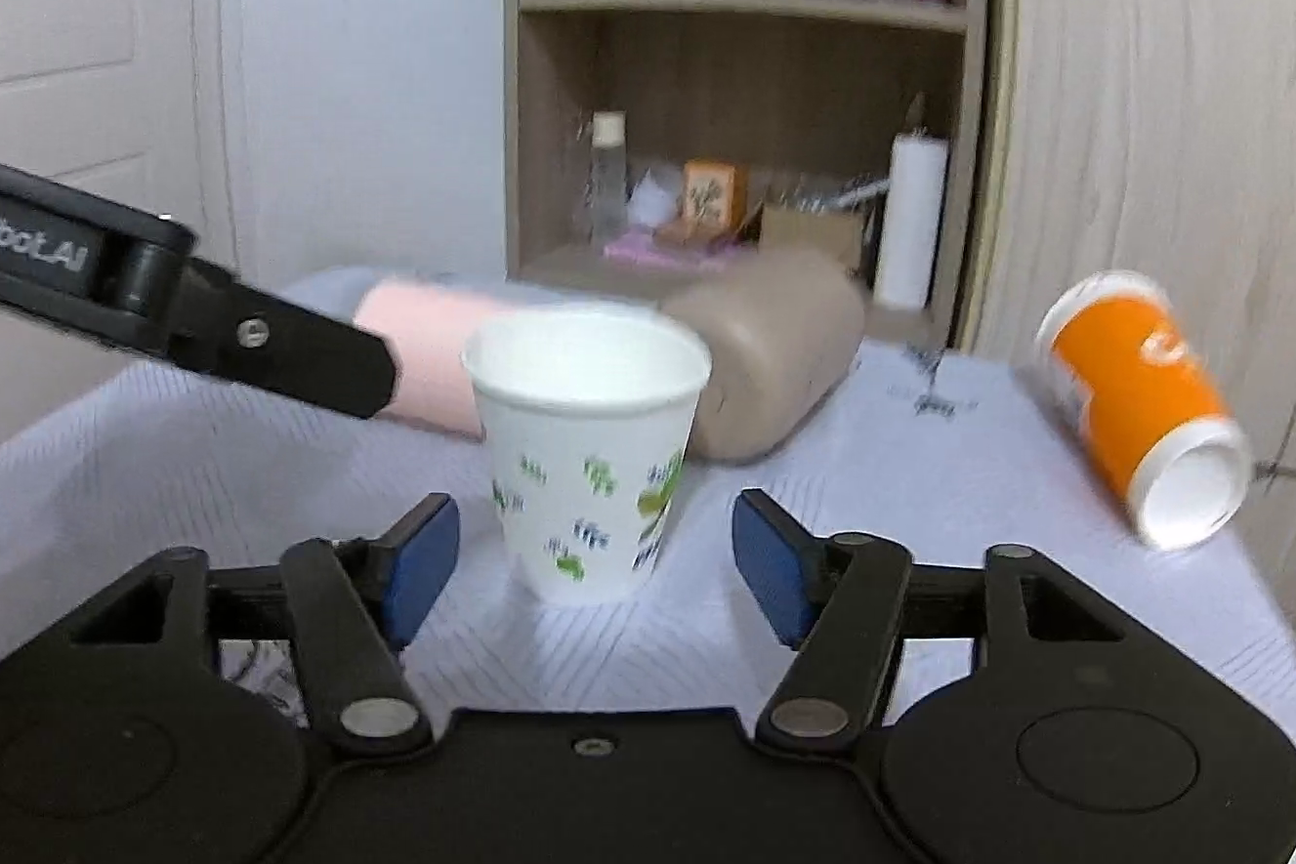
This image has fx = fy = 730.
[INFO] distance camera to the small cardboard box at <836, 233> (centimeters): 78.3
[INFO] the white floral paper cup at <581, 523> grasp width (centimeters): 5.9
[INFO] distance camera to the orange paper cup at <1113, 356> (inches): 10.9
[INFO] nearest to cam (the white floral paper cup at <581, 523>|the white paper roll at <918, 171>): white floral paper cup
